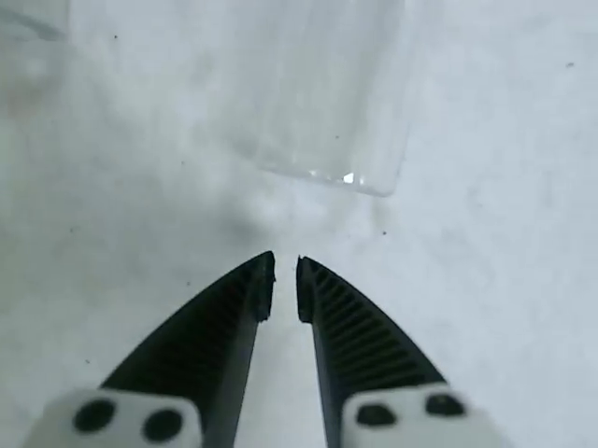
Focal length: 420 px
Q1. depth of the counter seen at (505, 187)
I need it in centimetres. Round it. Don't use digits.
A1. fifteen centimetres

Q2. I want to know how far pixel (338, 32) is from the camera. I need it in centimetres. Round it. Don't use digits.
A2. fifteen centimetres

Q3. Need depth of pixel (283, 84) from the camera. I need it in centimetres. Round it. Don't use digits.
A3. fifteen centimetres

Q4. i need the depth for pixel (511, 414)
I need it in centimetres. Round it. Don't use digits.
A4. sixteen centimetres

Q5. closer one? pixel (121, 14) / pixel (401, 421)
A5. pixel (401, 421)

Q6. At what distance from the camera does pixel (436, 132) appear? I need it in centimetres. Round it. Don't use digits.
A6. fifteen centimetres

